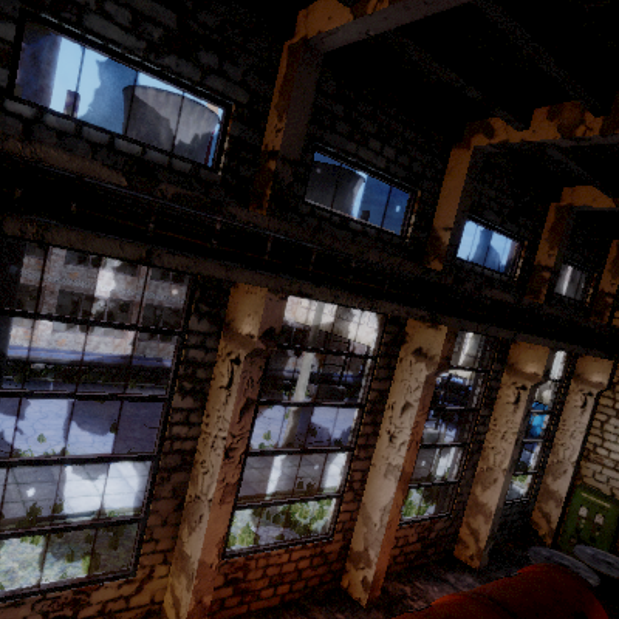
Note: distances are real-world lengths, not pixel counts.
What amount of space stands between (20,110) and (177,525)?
656 centimetres

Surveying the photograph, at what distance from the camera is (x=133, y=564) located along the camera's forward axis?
306 inches

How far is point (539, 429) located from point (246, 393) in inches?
1350

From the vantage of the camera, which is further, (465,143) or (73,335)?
(73,335)

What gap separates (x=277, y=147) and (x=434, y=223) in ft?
14.8

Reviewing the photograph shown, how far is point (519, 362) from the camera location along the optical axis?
534 inches

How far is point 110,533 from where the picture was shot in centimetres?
1183

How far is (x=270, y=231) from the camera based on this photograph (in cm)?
723

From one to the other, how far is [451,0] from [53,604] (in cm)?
963

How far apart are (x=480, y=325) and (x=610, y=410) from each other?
27.0 ft

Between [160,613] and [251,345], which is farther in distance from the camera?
[160,613]

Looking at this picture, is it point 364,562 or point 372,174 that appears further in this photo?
point 364,562

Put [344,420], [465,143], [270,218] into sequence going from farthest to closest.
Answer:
[344,420] → [465,143] → [270,218]

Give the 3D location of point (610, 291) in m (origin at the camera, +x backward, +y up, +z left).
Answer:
(-16.21, 0.52, -9.42)

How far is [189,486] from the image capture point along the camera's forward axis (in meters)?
8.10

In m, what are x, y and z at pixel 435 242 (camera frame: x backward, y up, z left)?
(-10.66, 1.39, -2.62)

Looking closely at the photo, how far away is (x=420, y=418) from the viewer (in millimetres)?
10487

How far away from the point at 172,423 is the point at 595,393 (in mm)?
13933

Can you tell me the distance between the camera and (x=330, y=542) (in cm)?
1067

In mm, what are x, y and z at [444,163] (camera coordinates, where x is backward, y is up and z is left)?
(-10675, 3026, -2795)

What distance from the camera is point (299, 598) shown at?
10387 mm

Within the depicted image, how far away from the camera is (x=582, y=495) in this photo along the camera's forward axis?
15677 millimetres

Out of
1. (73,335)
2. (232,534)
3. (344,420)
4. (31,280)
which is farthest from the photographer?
(344,420)
